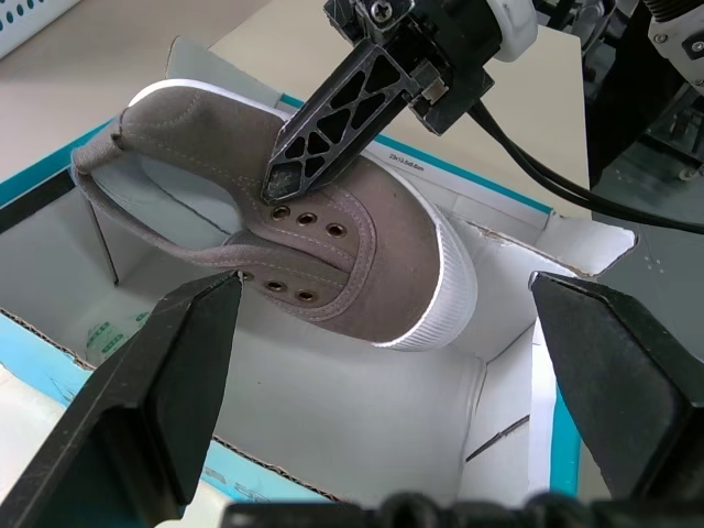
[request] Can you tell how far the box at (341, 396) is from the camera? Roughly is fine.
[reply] 236 millimetres
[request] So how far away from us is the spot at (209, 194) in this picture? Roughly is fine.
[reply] 171 millimetres
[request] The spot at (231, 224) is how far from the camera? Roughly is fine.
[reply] 180 millimetres
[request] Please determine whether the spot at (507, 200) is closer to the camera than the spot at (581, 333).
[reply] no
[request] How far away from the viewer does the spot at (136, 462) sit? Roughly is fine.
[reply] 62 millimetres
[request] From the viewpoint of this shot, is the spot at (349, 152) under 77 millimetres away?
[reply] no
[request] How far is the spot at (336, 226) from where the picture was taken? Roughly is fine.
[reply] 171 millimetres
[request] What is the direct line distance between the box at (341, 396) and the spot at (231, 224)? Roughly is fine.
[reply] 113 millimetres
